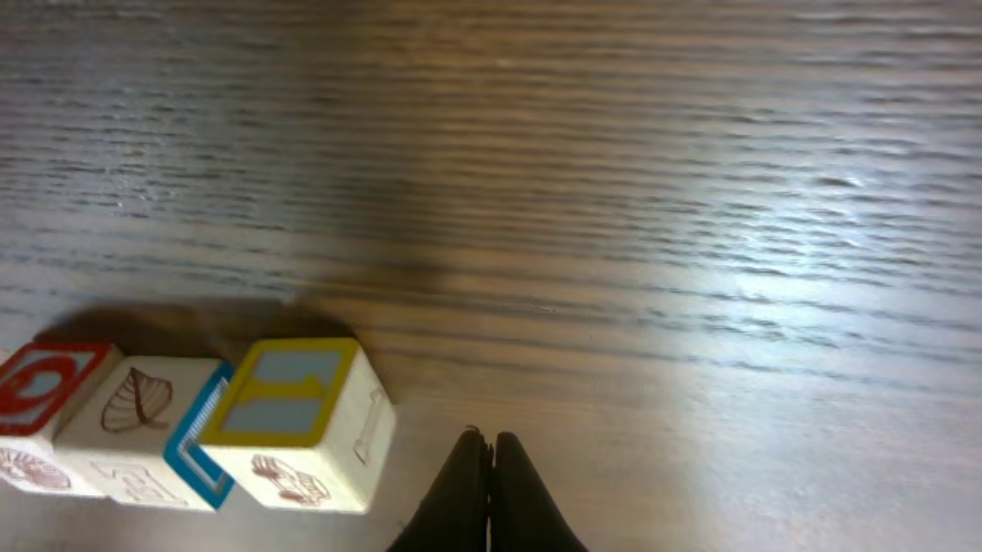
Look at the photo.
- Let's figure out how wide the block at (301,423) is. Tell me briefly.
- 44 mm or so.
